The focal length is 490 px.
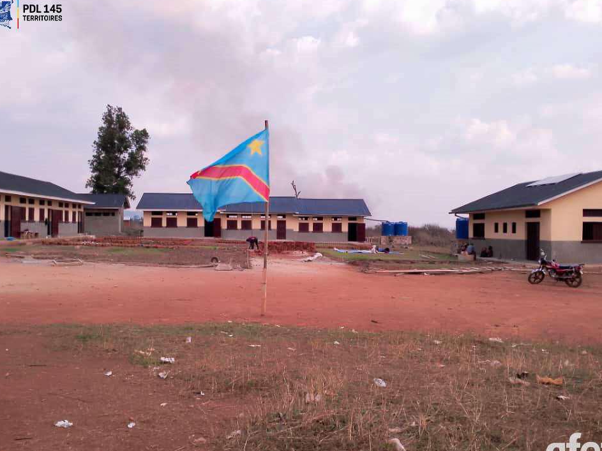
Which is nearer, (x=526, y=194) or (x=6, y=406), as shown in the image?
(x=6, y=406)

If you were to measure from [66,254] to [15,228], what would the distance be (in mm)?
13692

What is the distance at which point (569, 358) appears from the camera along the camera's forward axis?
657 cm

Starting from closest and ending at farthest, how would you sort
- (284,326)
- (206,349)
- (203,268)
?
(206,349) < (284,326) < (203,268)

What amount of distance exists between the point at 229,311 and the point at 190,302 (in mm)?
1559

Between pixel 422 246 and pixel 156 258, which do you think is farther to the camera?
pixel 422 246

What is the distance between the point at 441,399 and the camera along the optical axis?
459 cm

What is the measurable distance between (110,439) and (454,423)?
9.07 feet

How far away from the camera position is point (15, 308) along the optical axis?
1002cm

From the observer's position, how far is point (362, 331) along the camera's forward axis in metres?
8.68

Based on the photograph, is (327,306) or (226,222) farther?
(226,222)

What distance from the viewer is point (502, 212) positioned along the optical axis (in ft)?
97.0

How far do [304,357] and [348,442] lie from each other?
2.78 m

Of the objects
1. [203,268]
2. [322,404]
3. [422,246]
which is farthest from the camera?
[422,246]

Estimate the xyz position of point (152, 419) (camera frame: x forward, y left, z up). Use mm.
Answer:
(4209, 1291, -1692)

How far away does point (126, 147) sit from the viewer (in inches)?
2326

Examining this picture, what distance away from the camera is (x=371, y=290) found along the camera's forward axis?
1517 cm

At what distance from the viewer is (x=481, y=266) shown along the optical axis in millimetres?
24490

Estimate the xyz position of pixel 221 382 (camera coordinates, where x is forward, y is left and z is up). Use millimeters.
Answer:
(5177, 847, -1680)

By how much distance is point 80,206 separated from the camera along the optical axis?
4790 centimetres

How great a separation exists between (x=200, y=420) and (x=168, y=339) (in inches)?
130

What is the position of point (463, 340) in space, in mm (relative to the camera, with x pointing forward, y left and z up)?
(7708, -2570, -1827)

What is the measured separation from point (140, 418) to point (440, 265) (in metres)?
22.6
